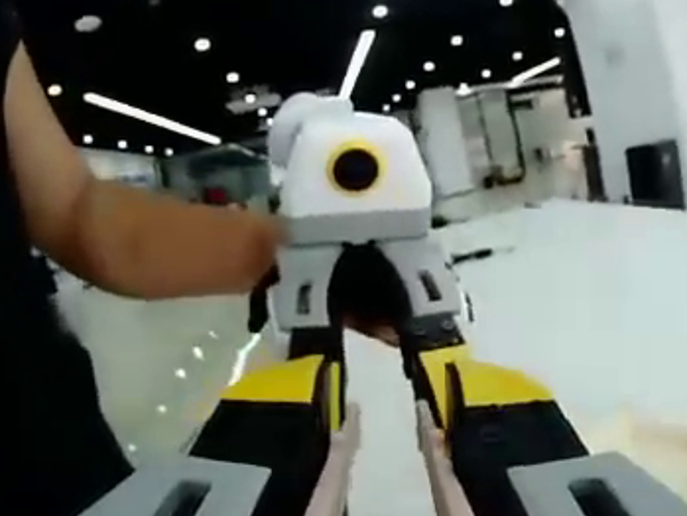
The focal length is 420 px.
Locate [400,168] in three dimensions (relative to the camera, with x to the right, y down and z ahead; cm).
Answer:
(2.8, -4.4, 19.9)

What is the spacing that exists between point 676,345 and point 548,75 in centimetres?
533.6

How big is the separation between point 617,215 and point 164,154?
560.3 centimetres

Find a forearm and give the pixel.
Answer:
(142, 237)

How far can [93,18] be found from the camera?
2769 mm

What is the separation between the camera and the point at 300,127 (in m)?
0.214

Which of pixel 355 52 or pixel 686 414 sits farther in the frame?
pixel 355 52

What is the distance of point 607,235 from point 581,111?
2.751m

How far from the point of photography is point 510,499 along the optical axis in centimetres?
5.6

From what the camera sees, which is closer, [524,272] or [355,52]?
[524,272]

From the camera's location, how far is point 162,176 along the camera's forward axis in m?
5.517

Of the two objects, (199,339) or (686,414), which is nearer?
(686,414)

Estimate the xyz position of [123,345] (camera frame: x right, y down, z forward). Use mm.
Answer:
(-2214, 962, 3746)

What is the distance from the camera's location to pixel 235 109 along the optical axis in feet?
16.950

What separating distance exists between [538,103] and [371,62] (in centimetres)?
232.2

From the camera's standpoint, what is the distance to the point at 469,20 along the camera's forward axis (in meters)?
4.092

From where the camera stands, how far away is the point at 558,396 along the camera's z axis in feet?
1.660

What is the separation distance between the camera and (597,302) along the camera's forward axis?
73.0 cm
